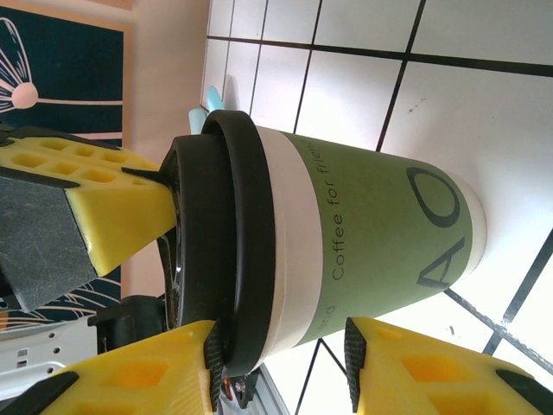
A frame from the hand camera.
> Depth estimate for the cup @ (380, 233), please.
From where the picture was taken, the cup @ (380, 233) is about 109 mm away.
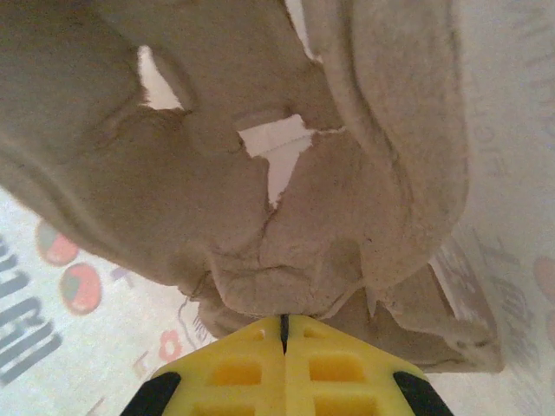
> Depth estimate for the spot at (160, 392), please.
From where the picture was taken, the spot at (160, 392) is about 58 mm away.
